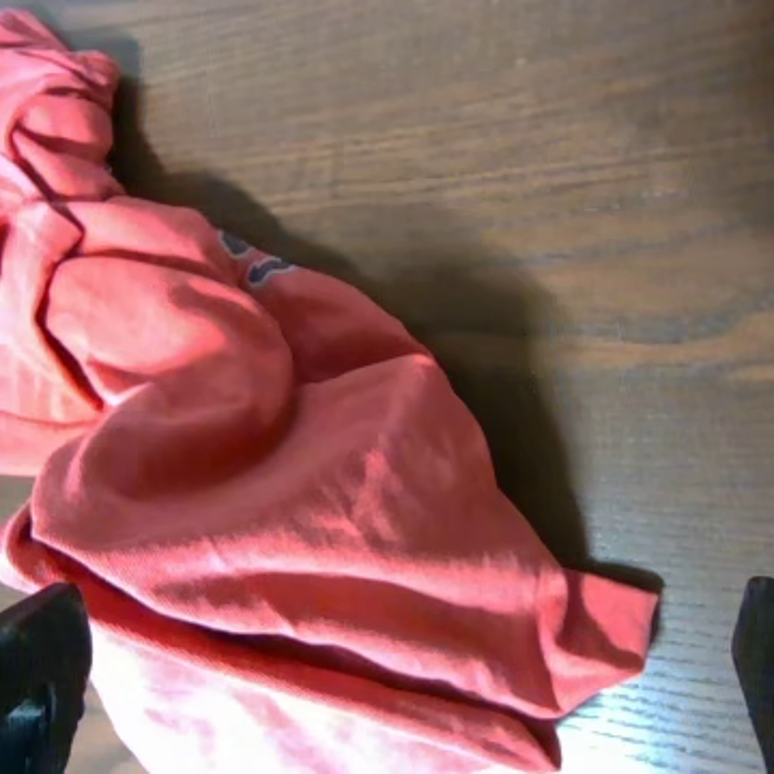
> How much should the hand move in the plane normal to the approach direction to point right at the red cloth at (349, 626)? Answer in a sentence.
Aligning the claw with the red cloth at (349, 626) in the gripper frame takes 1.8 cm left and 8.7 cm down.
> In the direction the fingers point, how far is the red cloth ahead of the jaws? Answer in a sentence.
Along the tool axis, the red cloth sits beyond the tool tip by 9.4 cm.
